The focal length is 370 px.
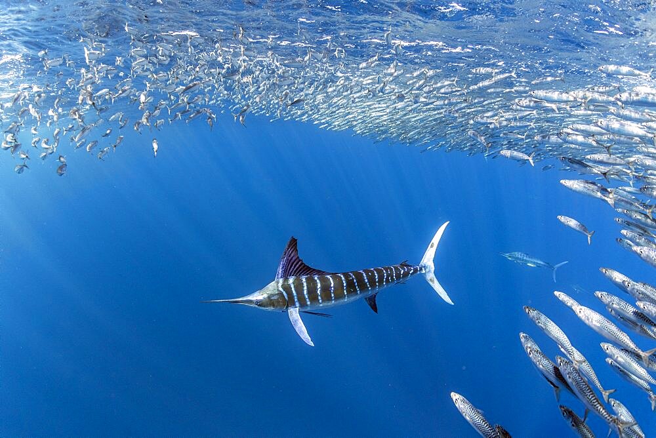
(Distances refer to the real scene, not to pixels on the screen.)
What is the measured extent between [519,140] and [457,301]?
10.1m

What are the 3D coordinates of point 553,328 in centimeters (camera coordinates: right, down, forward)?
(238, 115, 396)

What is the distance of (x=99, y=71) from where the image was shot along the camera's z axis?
8.84 m

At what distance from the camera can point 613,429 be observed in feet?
11.3

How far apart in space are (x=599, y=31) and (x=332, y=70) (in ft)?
26.5

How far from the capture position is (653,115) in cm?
870

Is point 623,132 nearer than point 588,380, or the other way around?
point 588,380

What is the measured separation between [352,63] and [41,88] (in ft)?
46.4

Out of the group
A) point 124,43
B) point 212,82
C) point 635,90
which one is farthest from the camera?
point 212,82

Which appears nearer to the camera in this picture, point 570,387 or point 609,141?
point 570,387

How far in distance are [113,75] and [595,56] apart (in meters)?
17.6

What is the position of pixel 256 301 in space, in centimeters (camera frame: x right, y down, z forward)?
(-81, 94, 428)

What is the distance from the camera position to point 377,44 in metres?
11.5

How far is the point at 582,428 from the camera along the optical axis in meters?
3.46

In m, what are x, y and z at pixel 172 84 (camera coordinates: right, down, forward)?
(-4.01, -3.45, 9.64)

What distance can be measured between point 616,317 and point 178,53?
14.0 meters

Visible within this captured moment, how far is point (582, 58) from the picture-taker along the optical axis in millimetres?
10414

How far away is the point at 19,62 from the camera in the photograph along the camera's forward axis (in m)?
13.3

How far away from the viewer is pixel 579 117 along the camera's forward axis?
43.8 ft

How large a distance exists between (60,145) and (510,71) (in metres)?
47.3

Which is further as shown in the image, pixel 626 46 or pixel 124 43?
pixel 124 43

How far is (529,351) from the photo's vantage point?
3.74 meters

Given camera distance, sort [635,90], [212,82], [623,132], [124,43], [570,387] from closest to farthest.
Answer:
[570,387]
[623,132]
[635,90]
[124,43]
[212,82]
